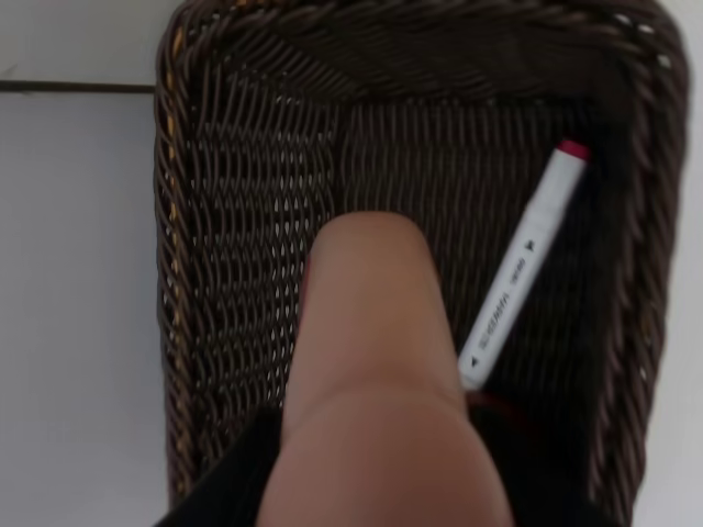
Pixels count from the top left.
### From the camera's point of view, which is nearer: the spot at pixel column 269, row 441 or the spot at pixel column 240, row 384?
The spot at pixel column 269, row 441

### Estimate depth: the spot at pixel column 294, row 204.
Roughly 314 mm

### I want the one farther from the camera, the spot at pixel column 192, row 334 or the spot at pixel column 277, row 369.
The spot at pixel column 277, row 369

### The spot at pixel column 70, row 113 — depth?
Roughly 312 mm

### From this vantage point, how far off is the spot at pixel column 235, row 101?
Roughly 277 mm

